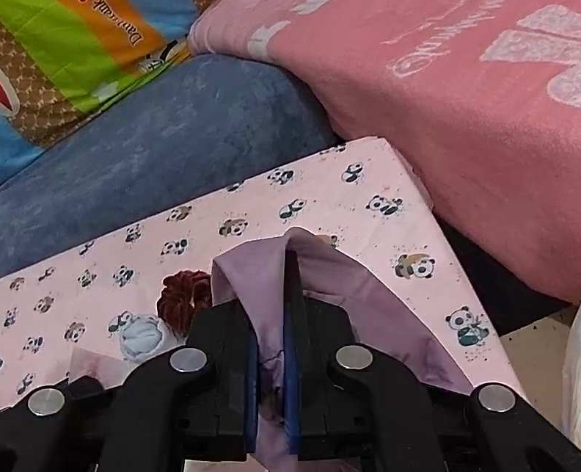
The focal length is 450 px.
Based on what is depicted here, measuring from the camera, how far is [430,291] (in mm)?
356

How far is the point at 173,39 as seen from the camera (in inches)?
40.00

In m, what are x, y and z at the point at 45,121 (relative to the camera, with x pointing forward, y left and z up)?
(0.906, 0.558, 0.244)

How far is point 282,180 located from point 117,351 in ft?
0.885

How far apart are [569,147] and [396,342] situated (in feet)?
1.138

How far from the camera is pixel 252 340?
0.305 ft

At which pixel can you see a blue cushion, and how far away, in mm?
[151, 139], 796 mm

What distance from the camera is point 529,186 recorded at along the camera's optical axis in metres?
0.430

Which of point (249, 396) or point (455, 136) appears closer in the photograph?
point (249, 396)

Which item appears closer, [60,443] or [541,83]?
[60,443]

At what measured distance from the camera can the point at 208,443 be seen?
7.2 cm

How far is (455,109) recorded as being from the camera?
1.513 ft

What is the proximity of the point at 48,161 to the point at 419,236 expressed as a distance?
2.754 feet

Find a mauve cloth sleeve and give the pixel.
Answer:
(371, 293)

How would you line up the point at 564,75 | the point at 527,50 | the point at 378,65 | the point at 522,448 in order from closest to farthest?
the point at 522,448
the point at 564,75
the point at 527,50
the point at 378,65

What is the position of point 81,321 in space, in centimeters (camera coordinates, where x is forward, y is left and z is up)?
(48.8, 24.1, -10.8)

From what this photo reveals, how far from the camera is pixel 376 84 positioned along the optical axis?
1.836 ft

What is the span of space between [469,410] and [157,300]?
43.0 cm

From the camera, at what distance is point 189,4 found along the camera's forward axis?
3.214 feet
